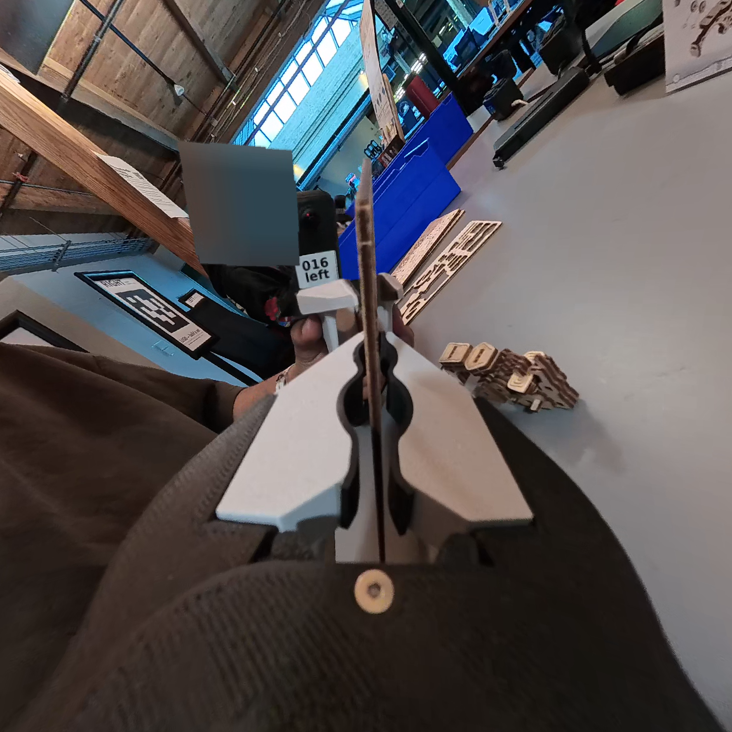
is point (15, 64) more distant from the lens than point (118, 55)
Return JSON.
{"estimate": false}
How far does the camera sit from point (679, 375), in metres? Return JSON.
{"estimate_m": 0.13}
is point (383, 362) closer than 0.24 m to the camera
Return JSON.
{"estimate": true}
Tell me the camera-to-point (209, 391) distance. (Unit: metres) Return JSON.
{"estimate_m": 0.45}
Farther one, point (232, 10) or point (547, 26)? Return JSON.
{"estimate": "point (232, 10)"}
